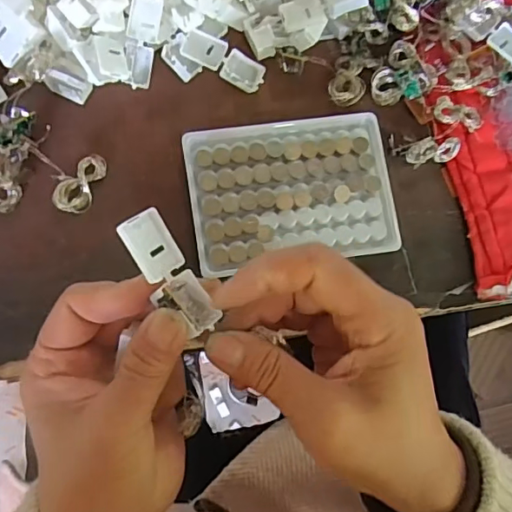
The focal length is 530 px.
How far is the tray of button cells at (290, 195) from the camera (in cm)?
34.1
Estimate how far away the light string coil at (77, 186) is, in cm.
33.1
